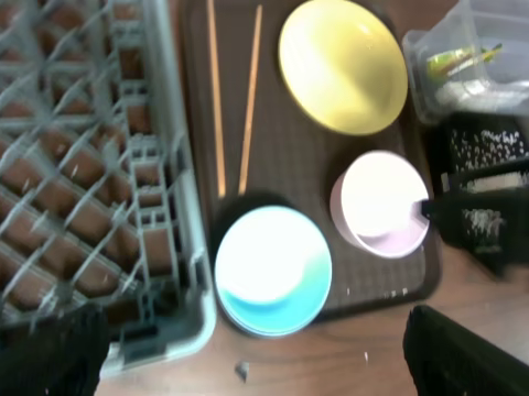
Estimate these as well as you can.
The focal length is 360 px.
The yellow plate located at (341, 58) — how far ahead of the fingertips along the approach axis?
42.9 cm along the approach axis.
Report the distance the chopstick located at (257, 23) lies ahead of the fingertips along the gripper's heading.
Still 41.7 cm.
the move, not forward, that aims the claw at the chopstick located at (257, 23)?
Needs 0.6 cm right and 7.3 cm up to point at the chopstick located at (257, 23).
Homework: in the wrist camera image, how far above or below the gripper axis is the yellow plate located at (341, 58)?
Target offset 3.1 cm up.
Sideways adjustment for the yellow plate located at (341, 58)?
It's 11.6 cm right.
